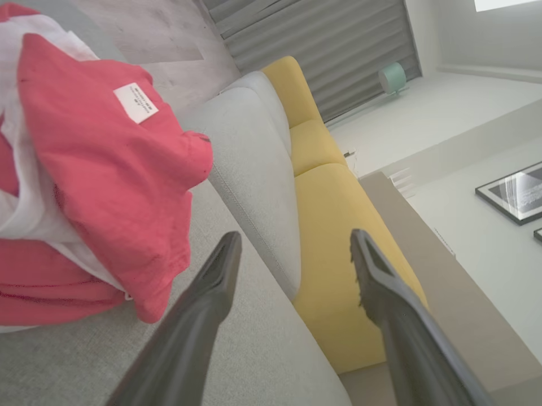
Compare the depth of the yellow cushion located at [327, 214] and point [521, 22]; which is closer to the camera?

yellow cushion located at [327, 214]

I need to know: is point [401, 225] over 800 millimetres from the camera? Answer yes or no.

yes

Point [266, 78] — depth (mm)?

2567

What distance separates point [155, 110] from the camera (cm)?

22.7

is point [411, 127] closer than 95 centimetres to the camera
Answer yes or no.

no

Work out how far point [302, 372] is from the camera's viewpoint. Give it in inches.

17.3

